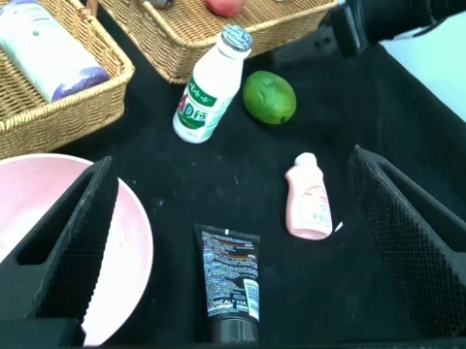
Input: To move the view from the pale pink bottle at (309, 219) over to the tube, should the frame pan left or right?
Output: Left
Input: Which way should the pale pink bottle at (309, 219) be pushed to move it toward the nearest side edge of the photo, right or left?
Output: Right
